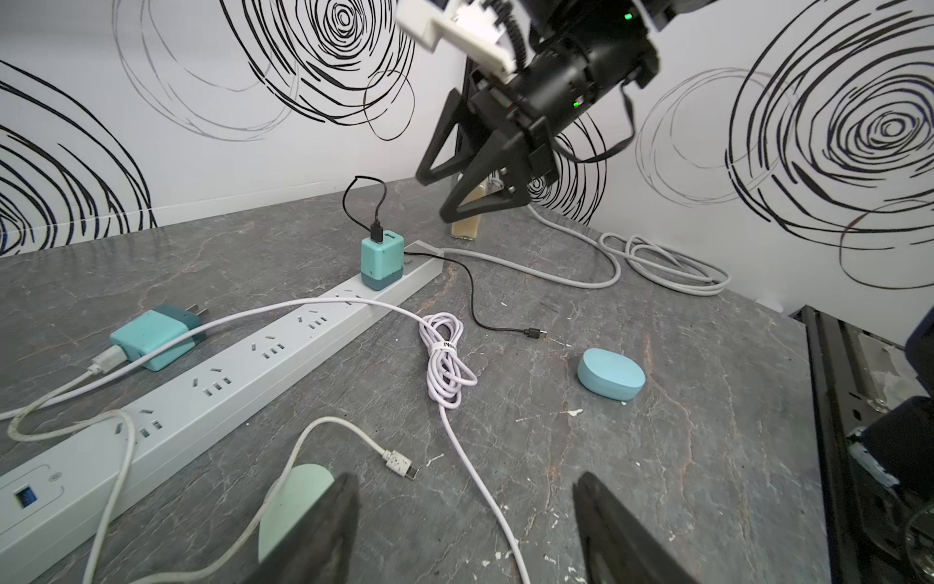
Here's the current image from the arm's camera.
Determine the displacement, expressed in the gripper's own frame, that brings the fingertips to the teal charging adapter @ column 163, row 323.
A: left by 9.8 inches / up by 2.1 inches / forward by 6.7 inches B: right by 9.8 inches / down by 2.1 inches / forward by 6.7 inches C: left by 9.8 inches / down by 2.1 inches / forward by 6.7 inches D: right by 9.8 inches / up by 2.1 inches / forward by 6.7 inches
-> C: left by 9.8 inches / down by 2.1 inches / forward by 6.7 inches
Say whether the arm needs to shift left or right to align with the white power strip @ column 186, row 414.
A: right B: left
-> B: left
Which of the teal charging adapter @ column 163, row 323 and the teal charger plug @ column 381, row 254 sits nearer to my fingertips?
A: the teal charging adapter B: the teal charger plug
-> B: the teal charger plug
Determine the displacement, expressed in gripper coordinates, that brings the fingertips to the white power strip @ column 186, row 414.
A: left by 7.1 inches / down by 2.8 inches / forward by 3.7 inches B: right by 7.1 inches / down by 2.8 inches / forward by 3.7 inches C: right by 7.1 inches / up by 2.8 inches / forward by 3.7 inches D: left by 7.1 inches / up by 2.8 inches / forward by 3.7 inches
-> A: left by 7.1 inches / down by 2.8 inches / forward by 3.7 inches
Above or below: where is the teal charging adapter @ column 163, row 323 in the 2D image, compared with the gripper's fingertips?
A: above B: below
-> A: above
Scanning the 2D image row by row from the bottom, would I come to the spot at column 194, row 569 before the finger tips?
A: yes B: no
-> A: yes
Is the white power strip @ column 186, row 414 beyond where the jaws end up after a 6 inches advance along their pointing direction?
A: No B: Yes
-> A: No
